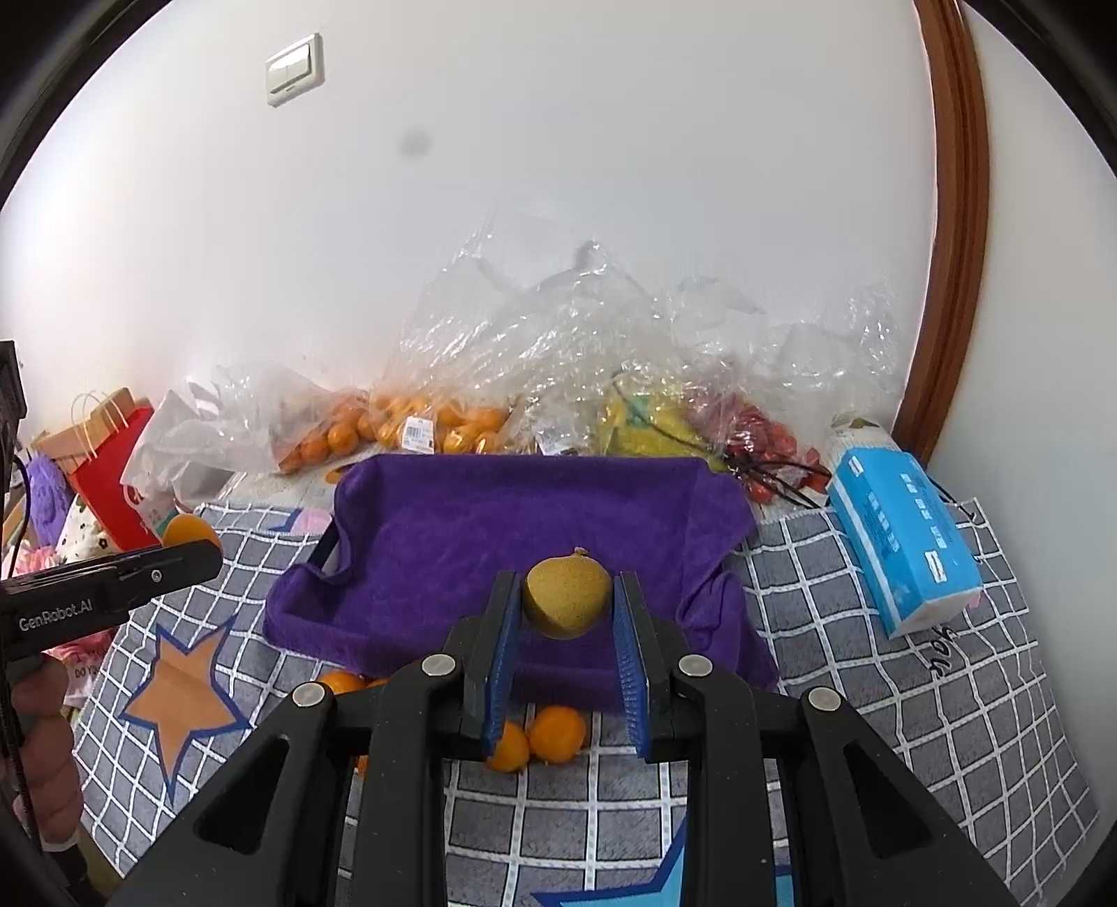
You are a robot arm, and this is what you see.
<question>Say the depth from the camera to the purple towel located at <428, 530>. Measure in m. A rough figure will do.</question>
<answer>0.37m</answer>
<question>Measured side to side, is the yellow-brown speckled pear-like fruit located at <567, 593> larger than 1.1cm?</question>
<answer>yes</answer>
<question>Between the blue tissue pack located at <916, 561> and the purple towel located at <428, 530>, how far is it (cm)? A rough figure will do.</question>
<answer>40cm</answer>
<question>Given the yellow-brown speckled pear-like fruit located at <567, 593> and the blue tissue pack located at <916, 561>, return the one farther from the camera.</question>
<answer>the blue tissue pack</answer>
